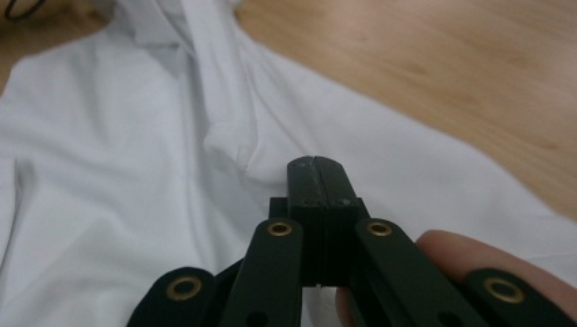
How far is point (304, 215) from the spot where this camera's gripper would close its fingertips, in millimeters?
33

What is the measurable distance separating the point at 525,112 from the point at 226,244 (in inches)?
7.24

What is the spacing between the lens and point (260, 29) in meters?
0.211

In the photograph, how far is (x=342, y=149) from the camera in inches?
6.41

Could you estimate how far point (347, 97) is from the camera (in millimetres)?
179

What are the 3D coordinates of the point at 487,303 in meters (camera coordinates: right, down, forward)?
(0.035, 0.025, 0.052)

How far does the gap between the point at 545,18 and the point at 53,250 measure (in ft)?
1.152

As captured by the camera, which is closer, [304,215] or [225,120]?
[304,215]

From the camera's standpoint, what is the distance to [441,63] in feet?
0.637

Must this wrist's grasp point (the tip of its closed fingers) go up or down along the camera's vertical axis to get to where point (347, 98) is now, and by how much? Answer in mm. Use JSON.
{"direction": "up", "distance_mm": 45}

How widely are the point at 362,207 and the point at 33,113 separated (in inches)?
8.36

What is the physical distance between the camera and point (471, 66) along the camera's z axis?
19.4cm

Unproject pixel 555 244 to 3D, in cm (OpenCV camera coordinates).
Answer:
(11.8, 3.6, 12.9)

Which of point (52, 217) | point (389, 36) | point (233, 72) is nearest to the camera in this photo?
point (52, 217)

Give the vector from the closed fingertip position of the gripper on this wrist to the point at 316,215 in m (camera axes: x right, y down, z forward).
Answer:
(-0.001, 0.008, -0.033)

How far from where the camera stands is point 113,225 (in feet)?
0.475

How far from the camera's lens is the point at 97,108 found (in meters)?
0.192

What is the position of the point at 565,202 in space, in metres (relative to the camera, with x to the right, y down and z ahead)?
(0.133, 0.019, 0.141)

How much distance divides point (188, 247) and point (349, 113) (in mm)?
112

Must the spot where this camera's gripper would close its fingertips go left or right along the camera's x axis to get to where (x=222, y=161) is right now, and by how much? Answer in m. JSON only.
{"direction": "left", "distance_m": 0.045}

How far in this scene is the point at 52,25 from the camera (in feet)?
0.759

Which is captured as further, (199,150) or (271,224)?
(199,150)

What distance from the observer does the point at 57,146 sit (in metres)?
0.174

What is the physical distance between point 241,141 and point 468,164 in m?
0.120

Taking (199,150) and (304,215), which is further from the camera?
(199,150)

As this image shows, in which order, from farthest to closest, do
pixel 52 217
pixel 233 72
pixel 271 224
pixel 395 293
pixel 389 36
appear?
pixel 389 36 > pixel 233 72 > pixel 52 217 > pixel 271 224 > pixel 395 293

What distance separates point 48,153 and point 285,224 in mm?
170
